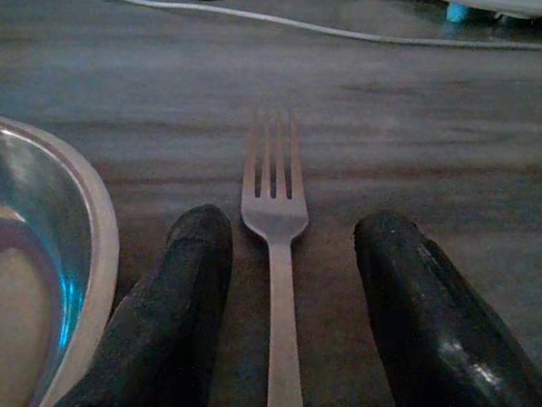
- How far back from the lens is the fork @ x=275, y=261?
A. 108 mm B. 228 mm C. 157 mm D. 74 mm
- A
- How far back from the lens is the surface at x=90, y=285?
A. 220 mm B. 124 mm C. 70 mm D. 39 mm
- C
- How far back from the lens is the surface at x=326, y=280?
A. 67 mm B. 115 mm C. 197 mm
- B
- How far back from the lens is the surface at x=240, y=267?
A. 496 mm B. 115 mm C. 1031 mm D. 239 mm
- B
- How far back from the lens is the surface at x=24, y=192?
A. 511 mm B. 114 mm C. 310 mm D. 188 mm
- B
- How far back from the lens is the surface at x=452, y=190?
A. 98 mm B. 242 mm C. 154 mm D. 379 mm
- C
